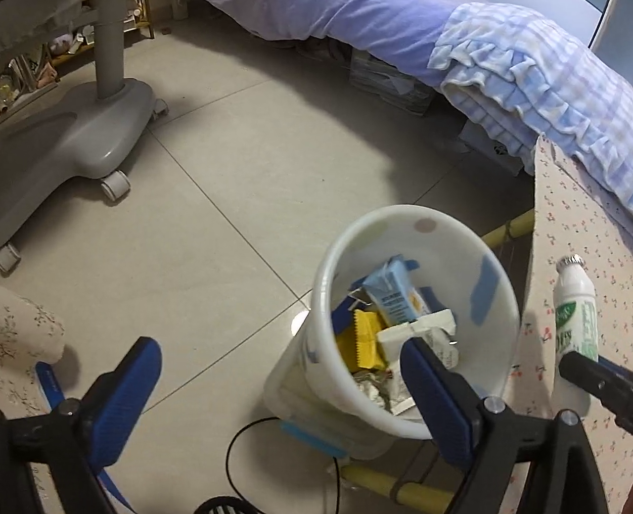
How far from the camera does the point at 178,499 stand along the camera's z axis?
0.34 meters

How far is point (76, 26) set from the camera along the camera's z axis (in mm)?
362

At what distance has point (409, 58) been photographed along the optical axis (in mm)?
551

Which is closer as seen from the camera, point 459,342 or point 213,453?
point 459,342

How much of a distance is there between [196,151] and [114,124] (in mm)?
212

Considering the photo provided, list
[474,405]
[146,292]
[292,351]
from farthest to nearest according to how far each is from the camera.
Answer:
[146,292]
[292,351]
[474,405]

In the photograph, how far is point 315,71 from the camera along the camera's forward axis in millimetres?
921

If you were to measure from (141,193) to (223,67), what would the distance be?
1.912 feet

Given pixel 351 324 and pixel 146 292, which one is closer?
pixel 351 324

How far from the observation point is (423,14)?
0.48 metres

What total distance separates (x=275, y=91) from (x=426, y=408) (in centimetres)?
92.9

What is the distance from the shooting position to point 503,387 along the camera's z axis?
19.5 cm

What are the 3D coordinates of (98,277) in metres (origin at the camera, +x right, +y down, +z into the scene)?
(-0.407, 0.040, 0.480)

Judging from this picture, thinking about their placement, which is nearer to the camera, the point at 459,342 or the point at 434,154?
the point at 459,342

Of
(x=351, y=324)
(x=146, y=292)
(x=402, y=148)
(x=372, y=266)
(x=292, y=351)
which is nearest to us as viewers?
(x=351, y=324)

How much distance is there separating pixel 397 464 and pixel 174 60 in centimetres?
132.4

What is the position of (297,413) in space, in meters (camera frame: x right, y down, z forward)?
(-0.018, 0.184, 0.332)

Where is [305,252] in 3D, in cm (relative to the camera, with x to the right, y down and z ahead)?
(-2.1, -0.9, 57.9)

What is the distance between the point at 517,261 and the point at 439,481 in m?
0.53

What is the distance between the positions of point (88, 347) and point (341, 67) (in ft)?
3.60

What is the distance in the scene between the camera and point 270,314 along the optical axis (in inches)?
20.13

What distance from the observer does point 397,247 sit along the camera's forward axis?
11.71 inches

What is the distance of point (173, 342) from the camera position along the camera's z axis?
45.7cm
